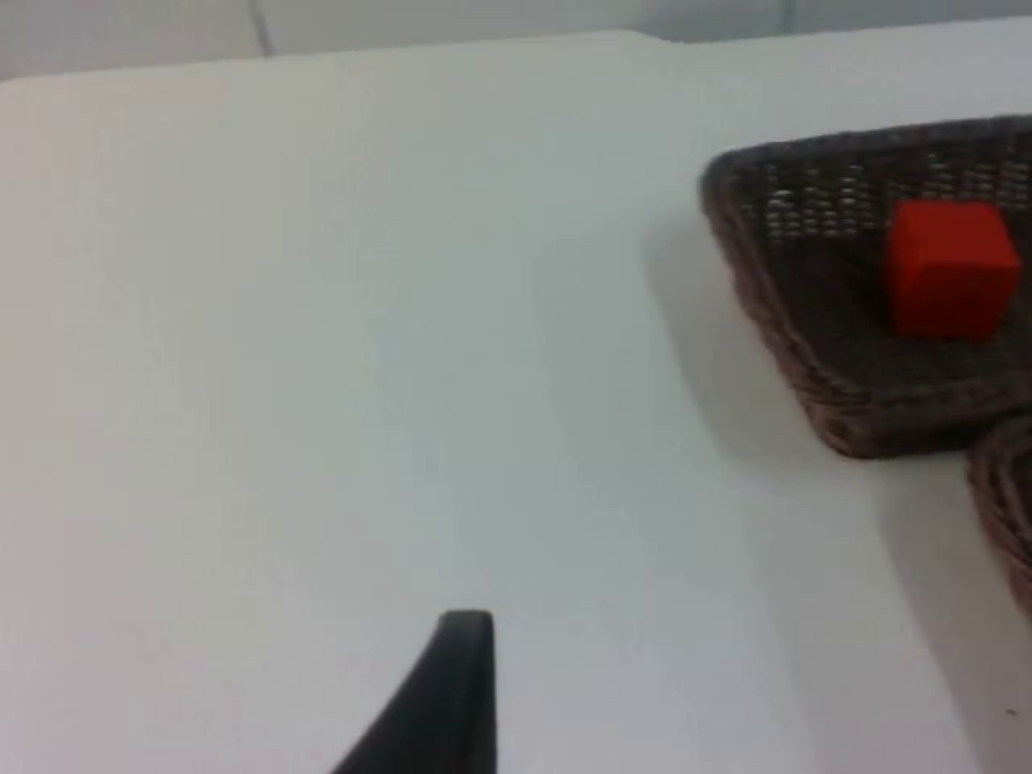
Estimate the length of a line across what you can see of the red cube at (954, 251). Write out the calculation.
Real size ≈ 6.7 cm
Opposite edges: (950, 336), (957, 204)
Size in pixels = √((957 - 950)² + (336 - 204)²) = 132 px
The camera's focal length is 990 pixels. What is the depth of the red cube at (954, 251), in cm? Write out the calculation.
Distance from the camera = focal length × real size / size in pixels = 990 × 6.7 / 132 = 50.2 cm
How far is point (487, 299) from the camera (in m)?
0.568
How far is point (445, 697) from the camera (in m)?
0.111
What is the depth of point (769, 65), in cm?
72.7
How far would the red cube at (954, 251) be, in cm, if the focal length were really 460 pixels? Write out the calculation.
Distance from the camera = focal length × real size / size in pixels = 460 × 6.7 / 132 = 23.3 cm
